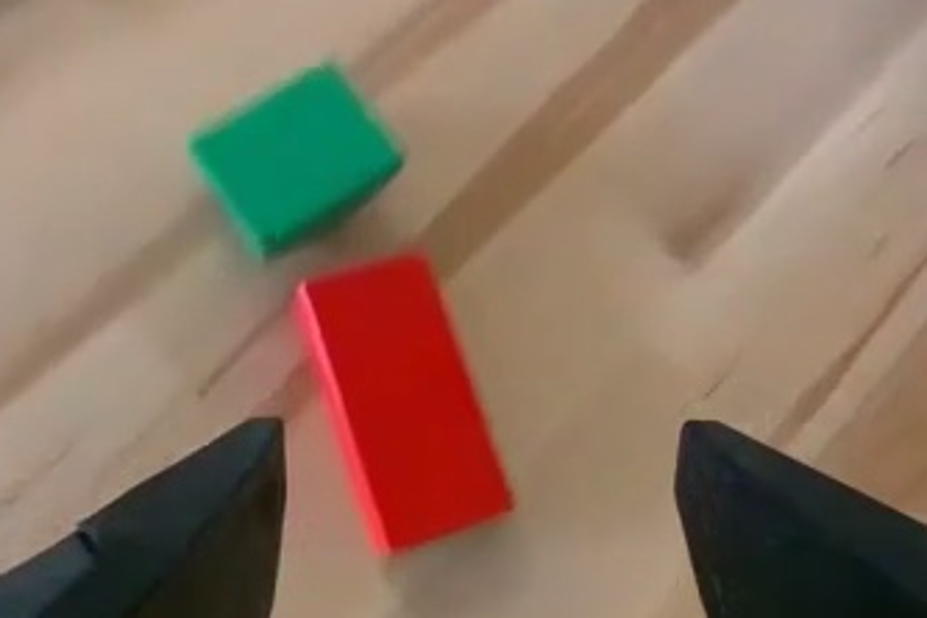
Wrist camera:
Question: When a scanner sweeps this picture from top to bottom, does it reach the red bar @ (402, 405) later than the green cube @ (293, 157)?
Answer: yes

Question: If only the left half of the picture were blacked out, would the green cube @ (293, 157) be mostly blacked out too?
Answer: yes

